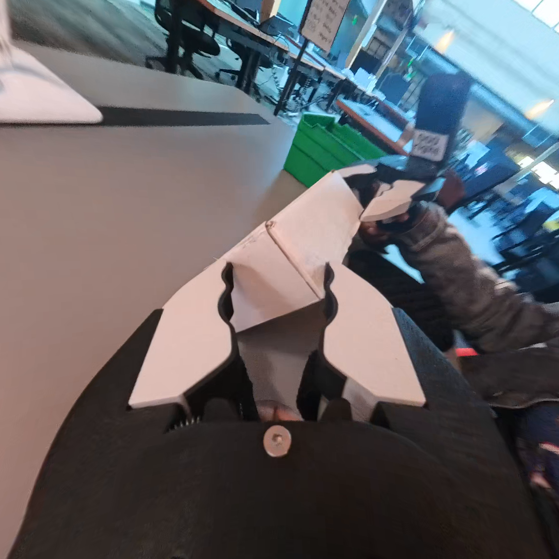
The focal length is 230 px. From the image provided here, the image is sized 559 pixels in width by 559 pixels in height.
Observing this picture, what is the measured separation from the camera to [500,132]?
184.32 inches

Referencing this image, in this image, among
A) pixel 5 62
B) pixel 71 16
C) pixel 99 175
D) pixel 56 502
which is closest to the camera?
pixel 56 502

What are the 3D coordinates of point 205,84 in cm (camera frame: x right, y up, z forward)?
(-18.3, 48.6, 58.5)

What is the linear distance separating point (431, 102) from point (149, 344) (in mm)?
333

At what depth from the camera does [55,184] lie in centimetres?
21.3

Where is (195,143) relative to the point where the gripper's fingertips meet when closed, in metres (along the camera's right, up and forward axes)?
(-0.135, 0.210, 0.235)

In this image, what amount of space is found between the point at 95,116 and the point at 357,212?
34.5 centimetres

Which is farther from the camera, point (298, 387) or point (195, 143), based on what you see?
point (195, 143)

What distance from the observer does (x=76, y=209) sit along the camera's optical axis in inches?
8.17

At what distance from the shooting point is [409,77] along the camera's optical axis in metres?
4.93

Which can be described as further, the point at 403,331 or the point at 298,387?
the point at 298,387

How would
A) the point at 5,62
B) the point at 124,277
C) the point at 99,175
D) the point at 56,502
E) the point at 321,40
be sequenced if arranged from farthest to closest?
the point at 321,40 → the point at 5,62 → the point at 99,175 → the point at 124,277 → the point at 56,502

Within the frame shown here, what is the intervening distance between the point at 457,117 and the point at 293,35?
4.20m

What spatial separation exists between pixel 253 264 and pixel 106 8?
480.7 cm

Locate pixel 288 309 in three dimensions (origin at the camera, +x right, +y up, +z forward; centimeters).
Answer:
(0.6, -1.9, 14.4)

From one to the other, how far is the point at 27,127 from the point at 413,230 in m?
0.47

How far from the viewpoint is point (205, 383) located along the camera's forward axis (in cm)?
6.5

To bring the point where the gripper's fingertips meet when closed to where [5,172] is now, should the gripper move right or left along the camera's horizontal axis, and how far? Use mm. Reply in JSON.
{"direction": "left", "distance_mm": 230}

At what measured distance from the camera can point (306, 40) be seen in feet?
4.16

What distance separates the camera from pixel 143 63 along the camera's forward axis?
92.92 inches

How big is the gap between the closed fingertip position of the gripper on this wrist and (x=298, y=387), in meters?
0.12

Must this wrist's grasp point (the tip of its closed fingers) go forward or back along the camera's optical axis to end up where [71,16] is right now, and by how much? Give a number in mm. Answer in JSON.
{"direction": "forward", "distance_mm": 2123}

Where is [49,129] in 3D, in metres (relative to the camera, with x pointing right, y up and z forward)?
(-0.245, 0.160, 0.251)

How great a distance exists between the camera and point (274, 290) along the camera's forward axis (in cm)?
13.9

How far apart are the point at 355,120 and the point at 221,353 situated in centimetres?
200.3

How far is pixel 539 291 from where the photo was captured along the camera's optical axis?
6.324ft

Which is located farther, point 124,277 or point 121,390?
point 124,277
